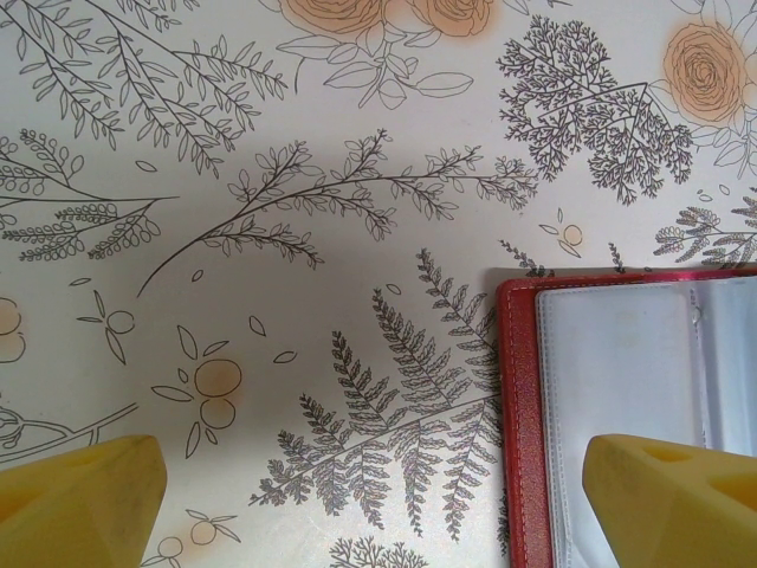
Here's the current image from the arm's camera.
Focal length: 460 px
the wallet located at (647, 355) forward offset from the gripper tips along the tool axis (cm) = 6.7
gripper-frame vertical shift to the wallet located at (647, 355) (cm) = 2.2 down
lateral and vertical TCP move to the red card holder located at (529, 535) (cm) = 4.5 to the right, 6.3 down
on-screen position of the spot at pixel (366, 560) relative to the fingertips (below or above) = below
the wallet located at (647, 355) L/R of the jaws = right
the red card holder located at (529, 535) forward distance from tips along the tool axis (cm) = 2.7
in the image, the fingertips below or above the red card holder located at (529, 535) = above
